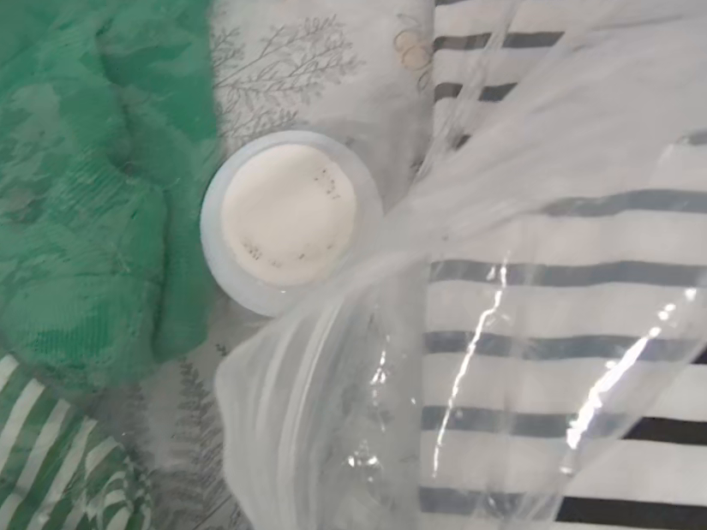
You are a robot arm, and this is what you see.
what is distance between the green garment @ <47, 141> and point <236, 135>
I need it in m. About 0.064 m
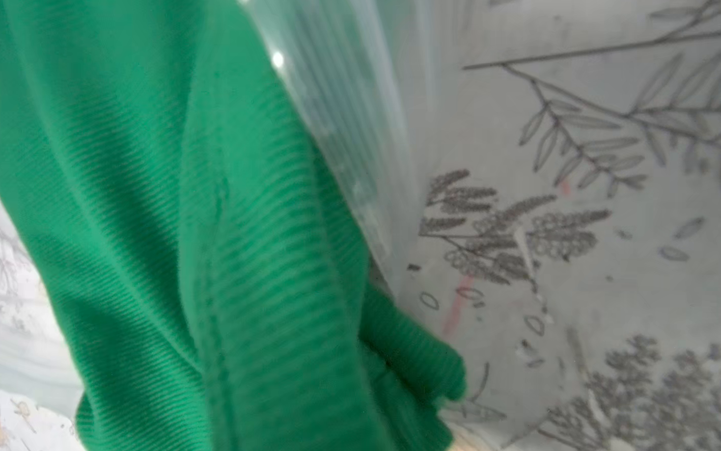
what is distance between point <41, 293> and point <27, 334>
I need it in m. About 0.031 m
